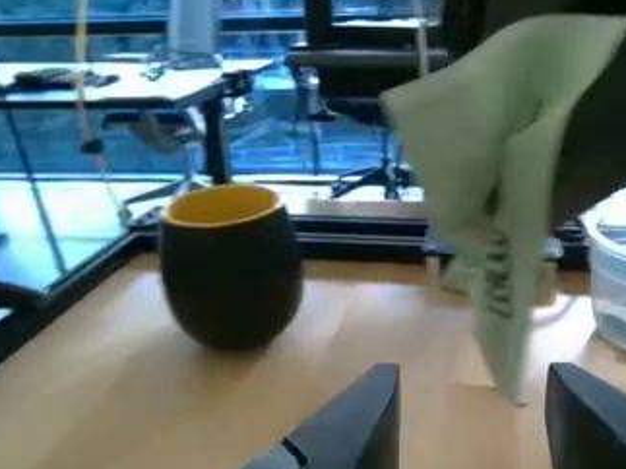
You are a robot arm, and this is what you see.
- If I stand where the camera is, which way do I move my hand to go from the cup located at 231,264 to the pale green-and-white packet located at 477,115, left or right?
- Right
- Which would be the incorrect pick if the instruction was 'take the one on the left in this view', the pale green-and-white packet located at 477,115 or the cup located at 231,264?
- The pale green-and-white packet
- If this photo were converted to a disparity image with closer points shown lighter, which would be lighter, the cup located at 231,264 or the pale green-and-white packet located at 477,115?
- The pale green-and-white packet
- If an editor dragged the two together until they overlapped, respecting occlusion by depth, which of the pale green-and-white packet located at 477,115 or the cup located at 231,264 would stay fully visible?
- The pale green-and-white packet
